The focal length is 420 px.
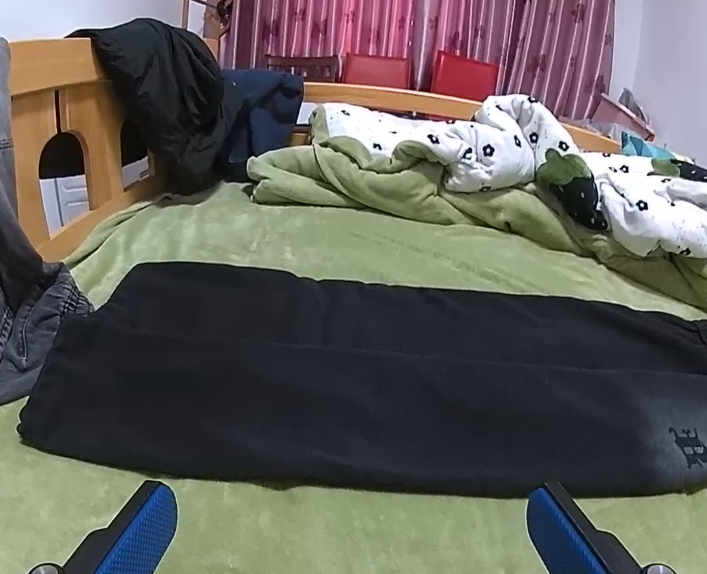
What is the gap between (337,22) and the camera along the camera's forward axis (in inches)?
82.12

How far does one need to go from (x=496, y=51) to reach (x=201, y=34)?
1.728 m

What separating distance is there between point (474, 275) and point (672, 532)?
482mm

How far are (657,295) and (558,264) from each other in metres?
0.247

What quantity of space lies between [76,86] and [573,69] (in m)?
2.589

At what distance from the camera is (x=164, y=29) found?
0.730 metres

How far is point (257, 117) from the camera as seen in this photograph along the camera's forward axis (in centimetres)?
101.8

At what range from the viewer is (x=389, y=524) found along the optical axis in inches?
10.60

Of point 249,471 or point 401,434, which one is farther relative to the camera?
point 401,434

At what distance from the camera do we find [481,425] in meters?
0.349

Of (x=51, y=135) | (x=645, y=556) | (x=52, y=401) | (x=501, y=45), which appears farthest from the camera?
(x=501, y=45)

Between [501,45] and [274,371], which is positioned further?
[501,45]

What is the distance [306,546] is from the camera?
0.810ft

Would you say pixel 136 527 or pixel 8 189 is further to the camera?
pixel 8 189

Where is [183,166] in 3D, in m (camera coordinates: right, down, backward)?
(-0.353, -0.266, -0.823)

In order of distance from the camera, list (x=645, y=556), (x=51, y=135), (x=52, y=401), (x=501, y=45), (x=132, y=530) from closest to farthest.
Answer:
(x=132, y=530) < (x=645, y=556) < (x=52, y=401) < (x=51, y=135) < (x=501, y=45)

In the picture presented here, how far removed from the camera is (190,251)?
0.660m

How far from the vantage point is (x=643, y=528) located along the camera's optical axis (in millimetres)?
262

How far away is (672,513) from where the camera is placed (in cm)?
27.5

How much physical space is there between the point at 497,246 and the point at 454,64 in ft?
5.682

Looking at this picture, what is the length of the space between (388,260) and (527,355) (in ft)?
0.924

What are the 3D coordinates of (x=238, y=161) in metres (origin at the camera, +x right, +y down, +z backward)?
(-0.276, -0.315, -0.983)

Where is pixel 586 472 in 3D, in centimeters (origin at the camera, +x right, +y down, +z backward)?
(20.9, 15.5, -30.8)
